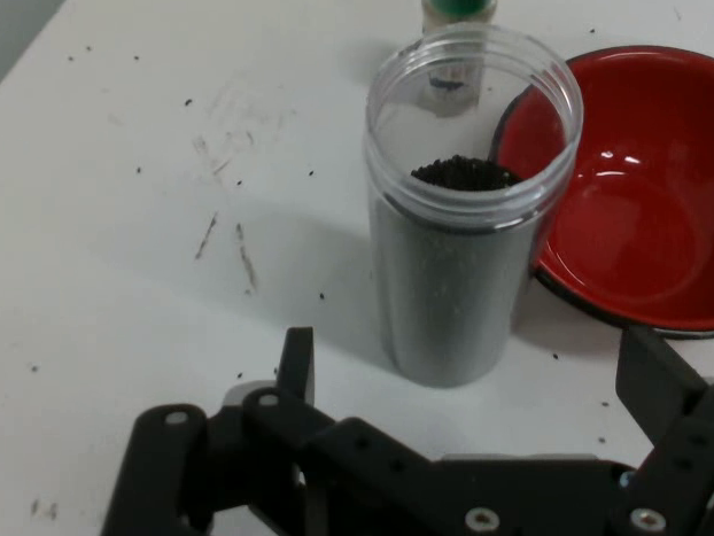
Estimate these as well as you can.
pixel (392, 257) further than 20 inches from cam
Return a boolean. false
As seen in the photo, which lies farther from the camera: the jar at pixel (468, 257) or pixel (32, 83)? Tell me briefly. Pixel (32, 83) is more distant.
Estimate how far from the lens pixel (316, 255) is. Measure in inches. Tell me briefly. 15.1 inches.
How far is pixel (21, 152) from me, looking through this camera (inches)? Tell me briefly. I'd estimate 16.9 inches.
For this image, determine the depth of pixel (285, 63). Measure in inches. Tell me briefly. The depth is 17.5 inches.
